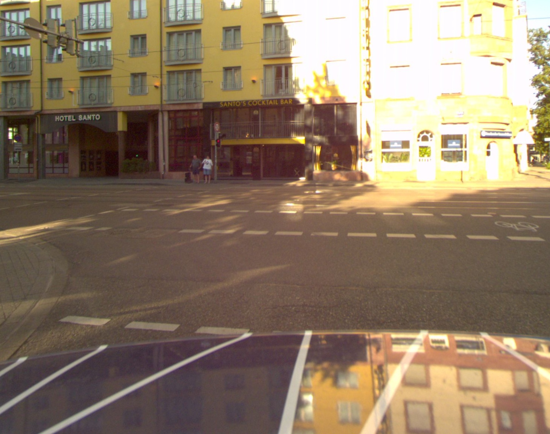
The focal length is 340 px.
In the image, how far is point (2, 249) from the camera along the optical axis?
23.6ft

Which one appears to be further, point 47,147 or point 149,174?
point 47,147

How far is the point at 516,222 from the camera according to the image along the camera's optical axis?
7.60m

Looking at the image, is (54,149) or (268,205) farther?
(54,149)

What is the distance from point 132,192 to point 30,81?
55.8 feet

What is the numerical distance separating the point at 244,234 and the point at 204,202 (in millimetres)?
5768

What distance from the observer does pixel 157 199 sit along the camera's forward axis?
14099 mm

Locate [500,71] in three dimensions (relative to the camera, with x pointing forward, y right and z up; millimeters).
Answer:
(18212, 13651, 8640)

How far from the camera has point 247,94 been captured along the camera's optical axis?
862 inches

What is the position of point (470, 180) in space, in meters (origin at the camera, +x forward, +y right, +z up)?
(19.09, 11.64, 2.09)

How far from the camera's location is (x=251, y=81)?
71.1 feet

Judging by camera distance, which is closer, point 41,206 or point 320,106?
point 41,206

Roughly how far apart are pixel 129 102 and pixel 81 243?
66.3 ft

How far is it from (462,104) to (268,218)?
16039mm

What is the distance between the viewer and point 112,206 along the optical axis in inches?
483

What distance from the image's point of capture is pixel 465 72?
59.4ft

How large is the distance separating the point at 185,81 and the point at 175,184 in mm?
7192

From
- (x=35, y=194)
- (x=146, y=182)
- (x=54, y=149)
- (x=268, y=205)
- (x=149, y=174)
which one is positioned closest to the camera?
(x=268, y=205)

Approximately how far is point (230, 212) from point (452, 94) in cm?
1624

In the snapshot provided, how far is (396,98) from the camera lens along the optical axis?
64.3ft

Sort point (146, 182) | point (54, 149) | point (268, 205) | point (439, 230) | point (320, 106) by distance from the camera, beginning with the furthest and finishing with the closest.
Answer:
point (54, 149) > point (146, 182) > point (320, 106) > point (268, 205) > point (439, 230)

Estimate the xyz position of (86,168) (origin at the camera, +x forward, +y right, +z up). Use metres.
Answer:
(30.71, -15.83, 4.32)

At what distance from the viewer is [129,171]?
83.8 feet
